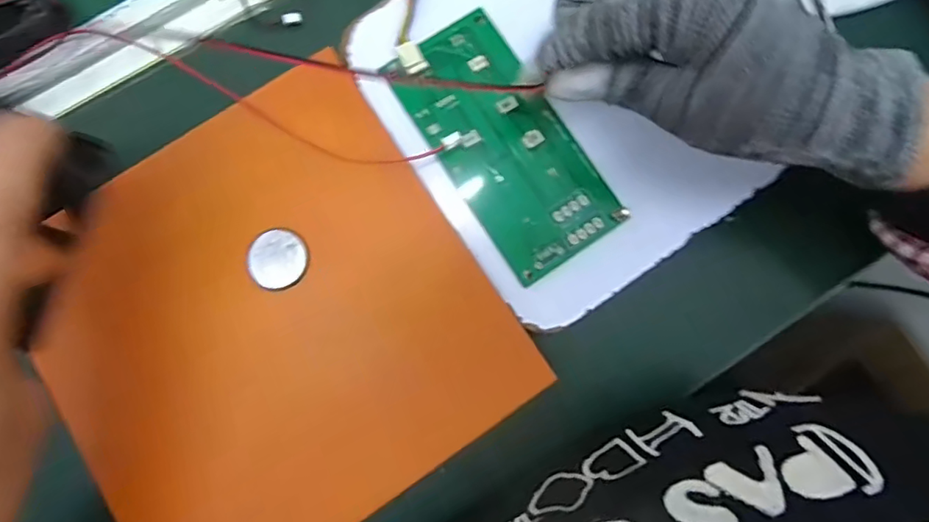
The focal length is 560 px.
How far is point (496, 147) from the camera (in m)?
0.283
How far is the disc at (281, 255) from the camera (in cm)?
27.3
